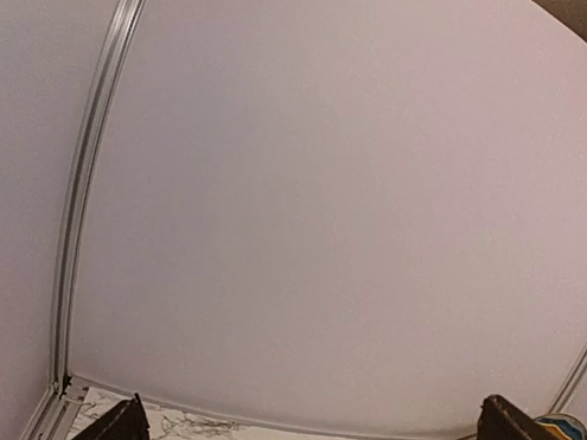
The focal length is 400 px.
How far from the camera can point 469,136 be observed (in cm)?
62.4

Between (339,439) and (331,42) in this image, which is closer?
(331,42)

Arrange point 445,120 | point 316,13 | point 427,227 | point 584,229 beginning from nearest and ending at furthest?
point 316,13, point 445,120, point 427,227, point 584,229

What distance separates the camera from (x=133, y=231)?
1.996 ft

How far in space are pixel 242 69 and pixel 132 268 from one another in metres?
0.36

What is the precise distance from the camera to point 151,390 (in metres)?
0.69

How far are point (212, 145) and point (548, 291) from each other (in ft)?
2.44

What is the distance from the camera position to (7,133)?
0.32 metres

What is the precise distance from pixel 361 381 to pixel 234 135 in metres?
0.52

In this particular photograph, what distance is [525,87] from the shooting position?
0.61m

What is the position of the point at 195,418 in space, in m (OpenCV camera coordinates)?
(-0.186, 0.369, 0.671)

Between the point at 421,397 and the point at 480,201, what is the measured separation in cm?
43.3

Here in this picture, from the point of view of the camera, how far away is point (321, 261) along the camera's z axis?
0.66 m

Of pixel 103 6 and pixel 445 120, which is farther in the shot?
pixel 445 120

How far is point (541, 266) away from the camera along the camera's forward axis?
28.32 inches

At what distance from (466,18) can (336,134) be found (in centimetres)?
30.3

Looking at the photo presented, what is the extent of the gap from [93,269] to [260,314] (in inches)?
11.69

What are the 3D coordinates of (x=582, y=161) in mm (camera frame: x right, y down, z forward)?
(591, -119, 666)

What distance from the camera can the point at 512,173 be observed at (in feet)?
2.14

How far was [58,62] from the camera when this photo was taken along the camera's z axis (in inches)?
15.14

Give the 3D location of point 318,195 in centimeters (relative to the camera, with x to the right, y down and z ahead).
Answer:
(3.9, -3.9, 62.3)

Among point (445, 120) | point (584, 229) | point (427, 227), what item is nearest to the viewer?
point (445, 120)

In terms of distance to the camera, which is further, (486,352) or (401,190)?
(486,352)
